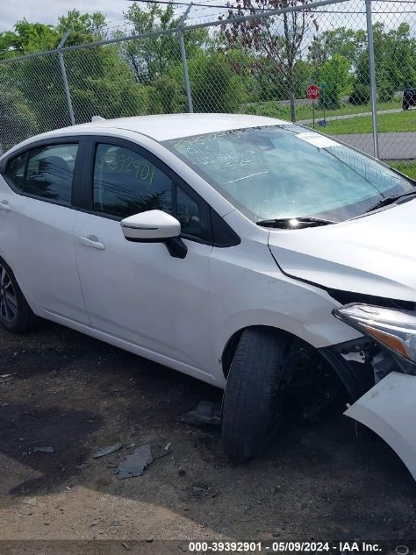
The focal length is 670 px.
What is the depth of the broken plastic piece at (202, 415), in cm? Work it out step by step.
Opposite edges: (178, 417), (221, 420)
Physical size ~ 23.7 cm
Size in the image = sqrt((221 - 178)**2 + (420 - 417)**2) = 43 px
Depth = focal length * physical size / size in the image = 670 * 23.7 / 43 = 369.3 cm
